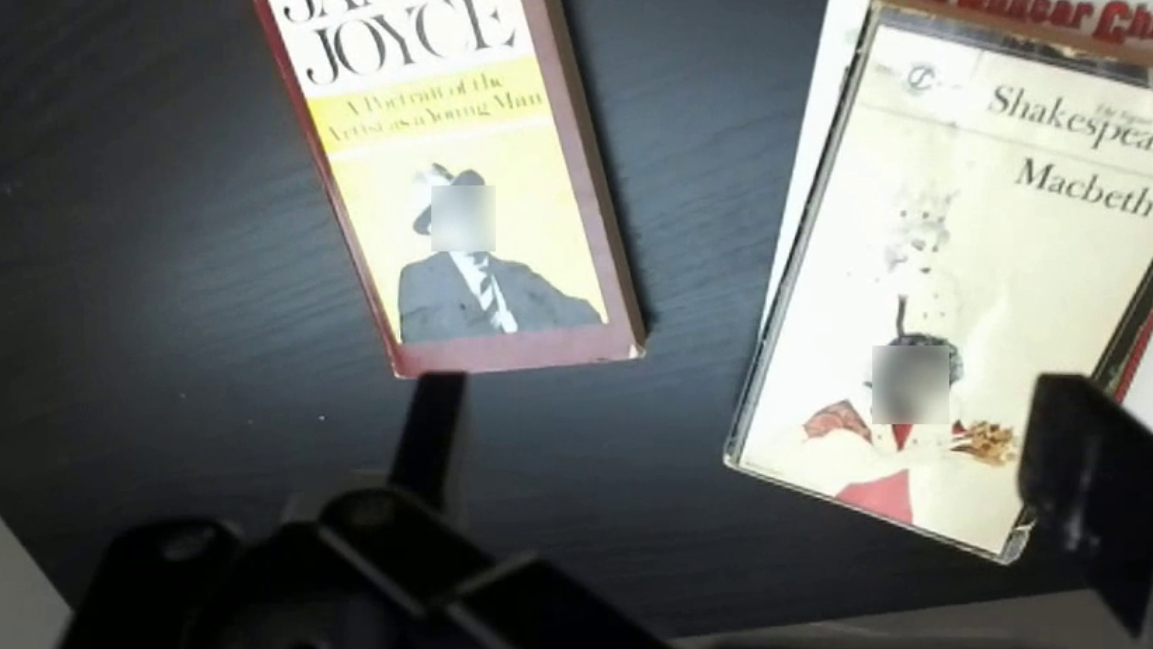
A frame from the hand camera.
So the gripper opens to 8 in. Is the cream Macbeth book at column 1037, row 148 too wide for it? nope
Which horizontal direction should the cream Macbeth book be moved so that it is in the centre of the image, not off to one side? left
